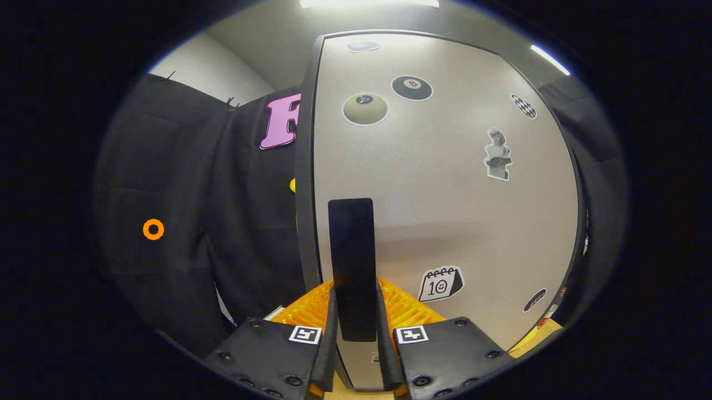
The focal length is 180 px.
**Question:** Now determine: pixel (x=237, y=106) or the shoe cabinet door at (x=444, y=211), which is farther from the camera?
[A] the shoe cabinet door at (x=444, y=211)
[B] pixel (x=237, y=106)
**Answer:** B

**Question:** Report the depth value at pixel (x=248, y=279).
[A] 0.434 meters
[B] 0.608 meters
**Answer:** B

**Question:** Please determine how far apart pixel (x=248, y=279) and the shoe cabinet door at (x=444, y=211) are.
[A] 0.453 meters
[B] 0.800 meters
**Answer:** B

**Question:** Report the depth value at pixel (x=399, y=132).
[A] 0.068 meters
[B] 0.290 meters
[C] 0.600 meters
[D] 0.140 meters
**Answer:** D

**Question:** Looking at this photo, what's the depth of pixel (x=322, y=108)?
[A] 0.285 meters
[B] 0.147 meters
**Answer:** B

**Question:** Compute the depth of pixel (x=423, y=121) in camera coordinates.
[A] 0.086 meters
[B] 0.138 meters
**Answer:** B

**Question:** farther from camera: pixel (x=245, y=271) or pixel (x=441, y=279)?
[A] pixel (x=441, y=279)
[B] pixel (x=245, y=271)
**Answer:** B

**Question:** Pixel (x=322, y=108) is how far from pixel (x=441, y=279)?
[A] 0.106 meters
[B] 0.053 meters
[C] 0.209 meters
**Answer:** C

